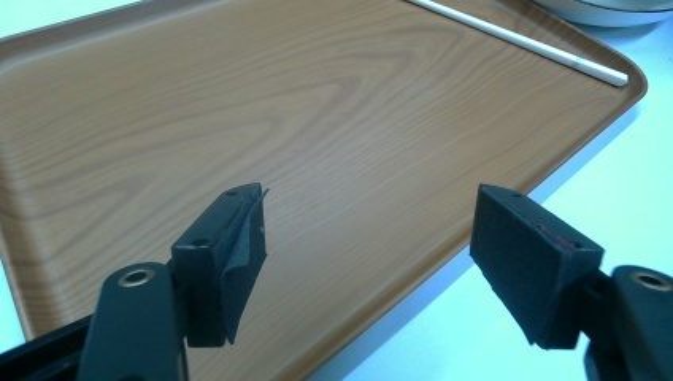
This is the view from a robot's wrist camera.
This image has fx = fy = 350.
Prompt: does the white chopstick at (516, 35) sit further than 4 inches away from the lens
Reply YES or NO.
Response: YES

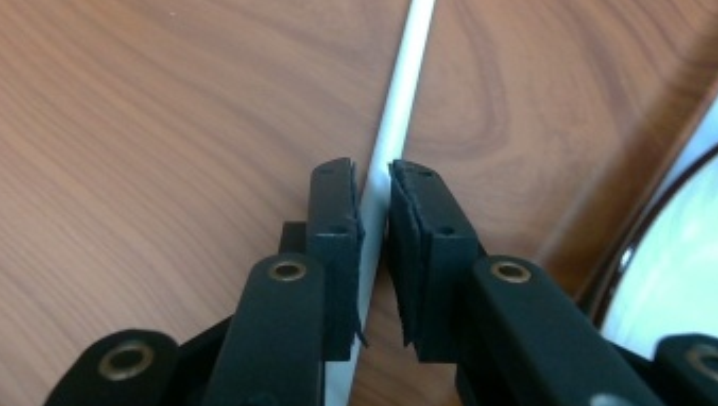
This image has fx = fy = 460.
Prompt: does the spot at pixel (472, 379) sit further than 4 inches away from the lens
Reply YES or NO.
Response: NO

